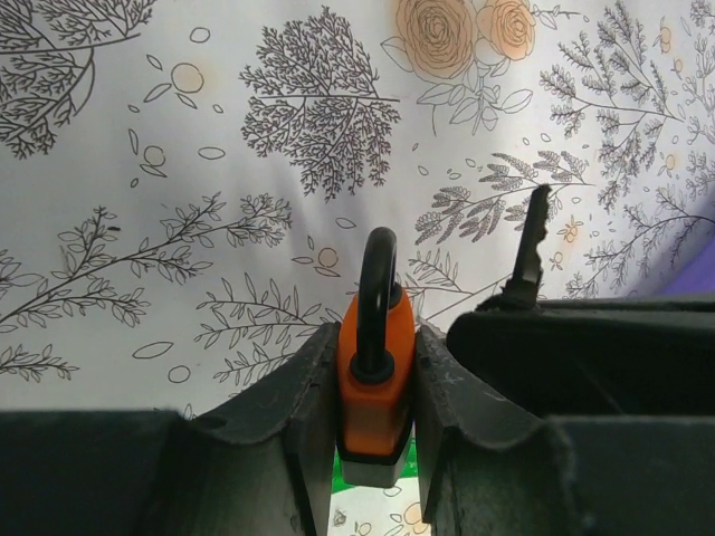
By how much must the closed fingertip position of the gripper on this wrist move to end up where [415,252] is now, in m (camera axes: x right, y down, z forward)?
(0.018, -0.026, 0.042)

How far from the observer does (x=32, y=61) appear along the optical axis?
13.0 cm

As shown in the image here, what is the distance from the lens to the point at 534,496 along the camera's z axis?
0.04 m

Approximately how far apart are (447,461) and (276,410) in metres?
0.03

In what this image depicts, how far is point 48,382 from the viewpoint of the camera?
13.7 cm

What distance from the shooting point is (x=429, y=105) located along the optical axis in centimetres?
18.8

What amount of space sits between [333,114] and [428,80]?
0.04 metres

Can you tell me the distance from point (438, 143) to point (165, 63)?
101 mm

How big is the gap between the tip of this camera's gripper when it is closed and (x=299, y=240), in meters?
0.04

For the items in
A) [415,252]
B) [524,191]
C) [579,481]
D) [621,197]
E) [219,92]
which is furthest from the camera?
[621,197]

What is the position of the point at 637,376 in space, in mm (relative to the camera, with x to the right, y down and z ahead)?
(60, 23, 99)

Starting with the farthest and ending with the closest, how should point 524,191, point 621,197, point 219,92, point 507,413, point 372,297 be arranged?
point 621,197 > point 524,191 > point 219,92 > point 372,297 > point 507,413

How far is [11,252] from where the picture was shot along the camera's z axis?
131 millimetres

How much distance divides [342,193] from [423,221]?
0.04m

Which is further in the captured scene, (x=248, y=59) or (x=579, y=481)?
(x=248, y=59)

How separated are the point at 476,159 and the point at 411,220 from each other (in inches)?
1.64

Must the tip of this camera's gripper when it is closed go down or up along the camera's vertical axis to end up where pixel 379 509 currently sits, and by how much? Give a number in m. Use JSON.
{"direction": "down", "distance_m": 0.078}

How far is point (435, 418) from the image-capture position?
0.09 m

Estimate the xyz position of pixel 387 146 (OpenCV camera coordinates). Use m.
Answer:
(0.011, -0.046, 0.181)

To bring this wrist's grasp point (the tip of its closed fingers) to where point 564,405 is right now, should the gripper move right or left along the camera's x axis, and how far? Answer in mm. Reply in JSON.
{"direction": "right", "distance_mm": 44}

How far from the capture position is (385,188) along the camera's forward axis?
0.598 feet

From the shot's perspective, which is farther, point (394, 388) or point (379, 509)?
point (379, 509)

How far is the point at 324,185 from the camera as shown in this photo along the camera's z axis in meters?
0.17

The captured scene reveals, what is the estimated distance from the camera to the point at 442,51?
189mm

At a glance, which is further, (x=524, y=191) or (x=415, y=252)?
(x=524, y=191)

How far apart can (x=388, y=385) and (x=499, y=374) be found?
0.03 m

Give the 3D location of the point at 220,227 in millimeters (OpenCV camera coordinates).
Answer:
(-43, -13, 155)
